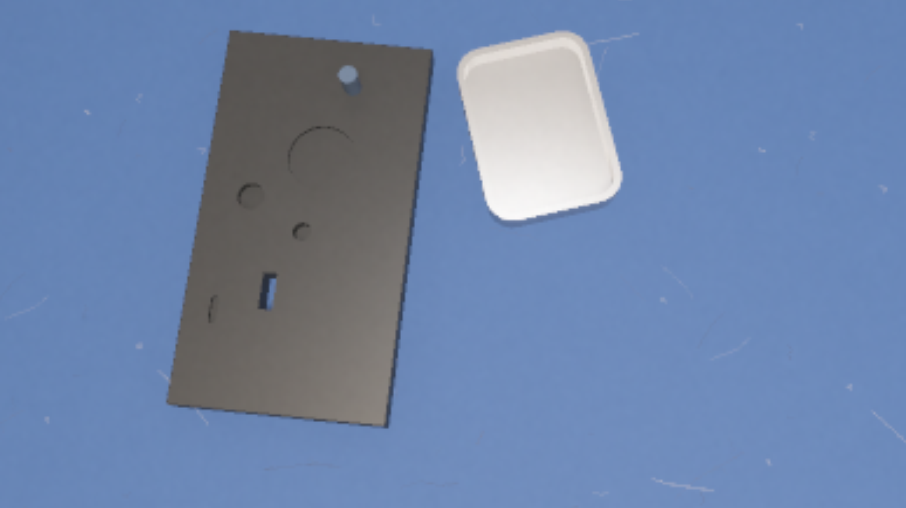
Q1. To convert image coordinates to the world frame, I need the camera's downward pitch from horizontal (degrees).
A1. 77°

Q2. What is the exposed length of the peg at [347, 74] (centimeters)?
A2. 1.9 centimeters

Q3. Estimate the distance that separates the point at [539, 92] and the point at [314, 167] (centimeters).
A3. 13.4 centimeters

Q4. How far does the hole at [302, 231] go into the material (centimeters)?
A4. 0.8 centimeters

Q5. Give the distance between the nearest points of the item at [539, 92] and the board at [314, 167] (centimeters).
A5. 1.5 centimeters

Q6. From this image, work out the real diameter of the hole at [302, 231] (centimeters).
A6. 1.0 centimeters

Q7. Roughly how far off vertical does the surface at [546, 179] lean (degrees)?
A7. 90°

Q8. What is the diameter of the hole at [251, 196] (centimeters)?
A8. 1.5 centimeters

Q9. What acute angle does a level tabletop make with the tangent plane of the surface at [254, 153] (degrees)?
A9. 0°

